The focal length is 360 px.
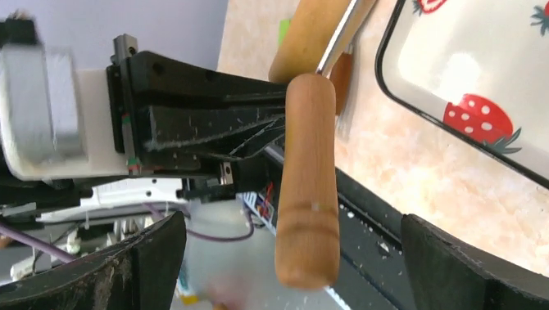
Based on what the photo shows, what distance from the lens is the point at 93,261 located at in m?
0.10

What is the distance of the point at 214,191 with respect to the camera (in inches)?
20.04

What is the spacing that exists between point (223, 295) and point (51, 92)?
686 mm

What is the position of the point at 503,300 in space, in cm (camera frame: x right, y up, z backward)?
(4.9, -3.1, -7.0)

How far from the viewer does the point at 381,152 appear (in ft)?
1.36

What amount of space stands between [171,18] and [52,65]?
62.3 cm

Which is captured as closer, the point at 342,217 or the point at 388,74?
the point at 388,74

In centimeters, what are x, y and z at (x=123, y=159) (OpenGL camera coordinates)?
(-8.1, -0.2, -19.8)

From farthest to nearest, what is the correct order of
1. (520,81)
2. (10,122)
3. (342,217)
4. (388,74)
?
(342,217), (388,74), (520,81), (10,122)

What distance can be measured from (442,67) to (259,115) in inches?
8.89

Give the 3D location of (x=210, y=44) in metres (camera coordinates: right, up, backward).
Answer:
(-0.133, 0.235, -0.778)

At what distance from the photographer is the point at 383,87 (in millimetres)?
394

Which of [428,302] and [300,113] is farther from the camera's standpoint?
[300,113]

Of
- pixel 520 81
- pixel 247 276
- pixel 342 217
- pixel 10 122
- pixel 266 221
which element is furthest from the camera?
pixel 247 276

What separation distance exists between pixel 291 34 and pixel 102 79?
11.6 centimetres

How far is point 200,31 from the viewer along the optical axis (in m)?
0.76

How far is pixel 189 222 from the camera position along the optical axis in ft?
2.91

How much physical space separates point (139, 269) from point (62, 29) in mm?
664

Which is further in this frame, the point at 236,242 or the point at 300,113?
the point at 236,242

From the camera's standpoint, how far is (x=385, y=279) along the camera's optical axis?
1.343ft

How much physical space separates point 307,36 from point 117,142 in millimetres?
127

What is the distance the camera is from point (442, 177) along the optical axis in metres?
0.35

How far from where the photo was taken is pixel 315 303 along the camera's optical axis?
512 mm
